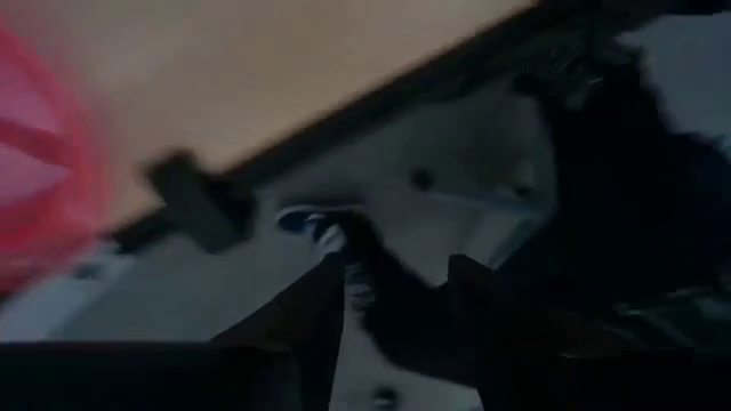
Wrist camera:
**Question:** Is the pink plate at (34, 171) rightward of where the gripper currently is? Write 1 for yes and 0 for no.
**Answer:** 0

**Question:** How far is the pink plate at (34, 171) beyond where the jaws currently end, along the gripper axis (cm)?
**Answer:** approx. 8.2 centimetres

